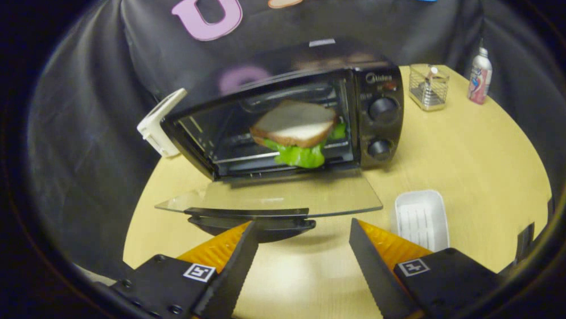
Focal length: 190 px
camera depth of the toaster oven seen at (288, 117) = 27.5cm.
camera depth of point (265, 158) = 32.1cm.
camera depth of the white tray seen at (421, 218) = 19.1cm.
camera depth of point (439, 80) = 25.9cm.
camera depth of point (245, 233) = 12.2cm.
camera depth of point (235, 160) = 33.8cm.
